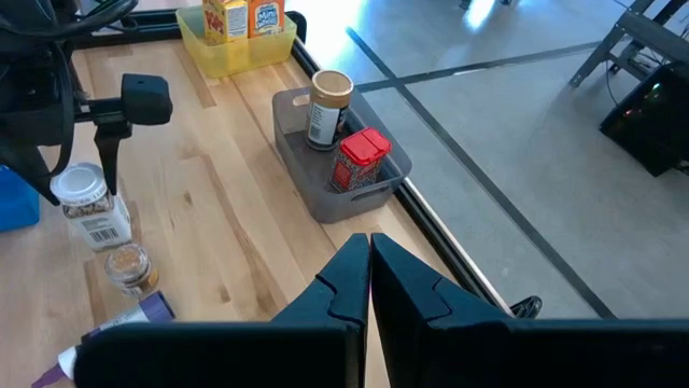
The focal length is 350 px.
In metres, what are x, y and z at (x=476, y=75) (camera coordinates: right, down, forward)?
(0.953, -0.834, 2.479)

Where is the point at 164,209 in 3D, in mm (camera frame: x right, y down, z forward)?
(-229, 21, 449)

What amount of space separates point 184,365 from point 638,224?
248.3 cm

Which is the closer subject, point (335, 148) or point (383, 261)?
point (383, 261)

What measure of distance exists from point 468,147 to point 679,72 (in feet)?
4.000

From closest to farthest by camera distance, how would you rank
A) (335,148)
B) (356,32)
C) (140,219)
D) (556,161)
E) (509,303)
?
(140,219)
(335,148)
(509,303)
(556,161)
(356,32)

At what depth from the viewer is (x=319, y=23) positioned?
250.3cm

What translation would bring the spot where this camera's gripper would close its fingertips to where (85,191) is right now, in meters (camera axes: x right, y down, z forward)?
(-0.253, -0.020, 0.219)

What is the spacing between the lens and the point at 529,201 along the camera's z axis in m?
1.836

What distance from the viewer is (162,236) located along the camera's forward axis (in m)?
0.428

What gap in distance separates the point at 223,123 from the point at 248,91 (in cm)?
9.2

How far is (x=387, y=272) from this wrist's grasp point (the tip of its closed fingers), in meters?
0.026

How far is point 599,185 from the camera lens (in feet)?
6.656

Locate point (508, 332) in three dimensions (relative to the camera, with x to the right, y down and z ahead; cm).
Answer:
(1.7, 1.4, 3.6)

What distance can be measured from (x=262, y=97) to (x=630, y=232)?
2.117 m

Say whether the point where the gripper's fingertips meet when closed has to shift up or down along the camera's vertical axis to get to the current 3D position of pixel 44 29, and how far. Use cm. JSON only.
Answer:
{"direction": "up", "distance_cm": 13.1}

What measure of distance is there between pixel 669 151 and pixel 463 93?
125.3 cm

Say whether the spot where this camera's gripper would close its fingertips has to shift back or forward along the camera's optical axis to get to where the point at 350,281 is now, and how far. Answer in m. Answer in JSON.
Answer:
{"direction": "back", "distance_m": 0.037}

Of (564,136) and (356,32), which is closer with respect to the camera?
(564,136)

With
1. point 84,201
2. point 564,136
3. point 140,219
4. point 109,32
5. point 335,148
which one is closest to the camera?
point 84,201

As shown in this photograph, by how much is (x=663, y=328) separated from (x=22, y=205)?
0.497m

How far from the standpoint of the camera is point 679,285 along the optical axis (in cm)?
169.5

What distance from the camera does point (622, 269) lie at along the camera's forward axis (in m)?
1.682

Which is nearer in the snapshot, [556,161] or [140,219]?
[140,219]

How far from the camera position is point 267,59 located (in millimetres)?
656

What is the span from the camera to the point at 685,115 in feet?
6.438

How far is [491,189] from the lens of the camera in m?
1.834
